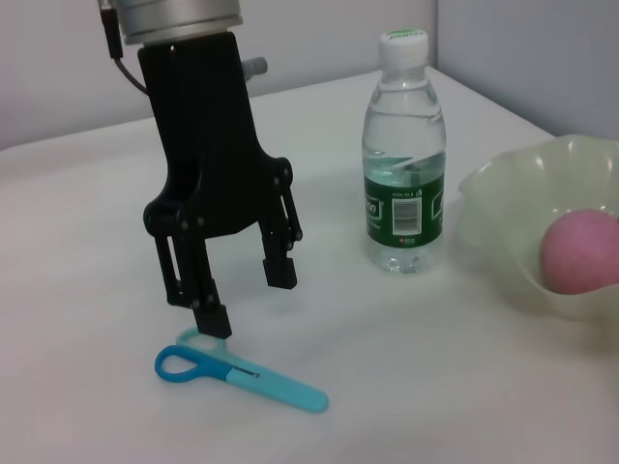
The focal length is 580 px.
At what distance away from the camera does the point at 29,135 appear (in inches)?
30.04

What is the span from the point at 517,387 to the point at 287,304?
0.564ft

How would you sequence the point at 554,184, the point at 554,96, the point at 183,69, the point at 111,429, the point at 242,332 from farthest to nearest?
the point at 554,96
the point at 554,184
the point at 242,332
the point at 111,429
the point at 183,69

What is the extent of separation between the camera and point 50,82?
741 millimetres

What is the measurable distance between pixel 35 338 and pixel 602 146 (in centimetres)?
47.4

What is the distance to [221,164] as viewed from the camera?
313mm

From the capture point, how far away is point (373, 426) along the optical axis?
1.133 ft

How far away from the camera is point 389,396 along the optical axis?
1.189ft

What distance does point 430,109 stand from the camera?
40.0cm

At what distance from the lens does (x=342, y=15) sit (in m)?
0.824

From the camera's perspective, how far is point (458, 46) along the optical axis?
817 mm

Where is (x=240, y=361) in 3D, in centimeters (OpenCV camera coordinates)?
(-5.0, 8.5, 39.0)

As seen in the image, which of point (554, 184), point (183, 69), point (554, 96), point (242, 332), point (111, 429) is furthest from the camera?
point (554, 96)

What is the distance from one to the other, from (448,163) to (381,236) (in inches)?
7.87

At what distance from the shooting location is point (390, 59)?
0.381 meters

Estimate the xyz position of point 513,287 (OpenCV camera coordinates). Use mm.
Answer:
(146, 40, 438)

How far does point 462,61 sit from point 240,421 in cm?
63.0

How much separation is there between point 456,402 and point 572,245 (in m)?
0.133

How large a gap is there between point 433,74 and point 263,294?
50.8 centimetres

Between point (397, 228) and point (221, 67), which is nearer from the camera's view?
point (221, 67)

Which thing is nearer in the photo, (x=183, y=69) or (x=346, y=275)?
(x=183, y=69)

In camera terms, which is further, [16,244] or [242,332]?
[16,244]

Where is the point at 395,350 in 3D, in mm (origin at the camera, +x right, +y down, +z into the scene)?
(53, 79, 395)
